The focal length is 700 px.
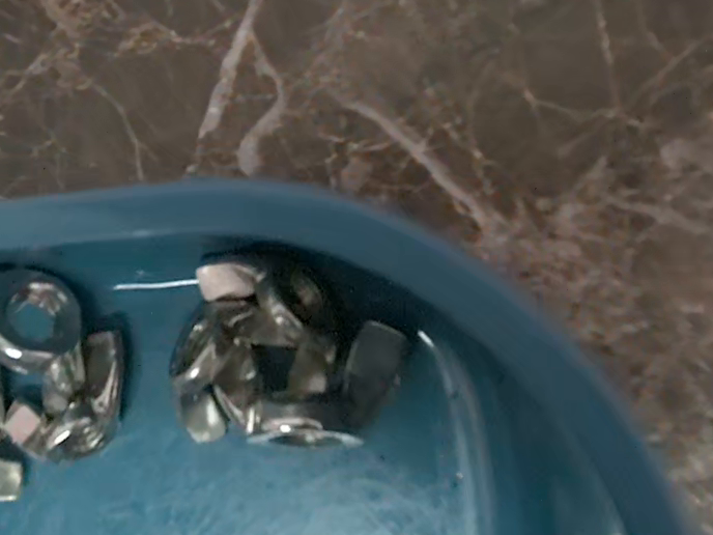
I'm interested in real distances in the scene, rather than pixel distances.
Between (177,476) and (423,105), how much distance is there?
87 millimetres

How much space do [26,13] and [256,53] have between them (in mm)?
53

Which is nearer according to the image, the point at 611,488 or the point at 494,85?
the point at 611,488

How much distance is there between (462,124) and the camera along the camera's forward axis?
13.8cm

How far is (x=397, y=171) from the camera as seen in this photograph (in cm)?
13.9

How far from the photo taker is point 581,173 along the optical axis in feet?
0.45

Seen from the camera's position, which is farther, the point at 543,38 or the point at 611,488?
the point at 543,38

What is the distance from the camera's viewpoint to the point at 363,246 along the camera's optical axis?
7.4 cm

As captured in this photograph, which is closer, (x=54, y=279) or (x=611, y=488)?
(x=611, y=488)

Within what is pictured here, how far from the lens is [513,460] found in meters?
0.14

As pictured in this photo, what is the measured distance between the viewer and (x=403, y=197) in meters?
0.14

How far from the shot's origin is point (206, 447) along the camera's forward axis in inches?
5.74

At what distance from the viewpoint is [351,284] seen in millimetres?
139

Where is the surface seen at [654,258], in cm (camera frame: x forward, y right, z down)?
(14.0, 5.0, -0.2)

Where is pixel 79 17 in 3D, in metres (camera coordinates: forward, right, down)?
(0.139, -0.060, -0.050)

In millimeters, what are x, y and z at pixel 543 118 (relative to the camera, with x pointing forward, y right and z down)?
(137, 32, -26)

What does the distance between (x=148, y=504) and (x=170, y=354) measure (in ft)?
0.11

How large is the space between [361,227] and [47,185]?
0.10m

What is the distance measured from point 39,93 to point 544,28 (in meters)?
0.10

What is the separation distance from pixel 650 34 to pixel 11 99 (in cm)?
12.6

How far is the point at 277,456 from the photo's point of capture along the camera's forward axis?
145 mm
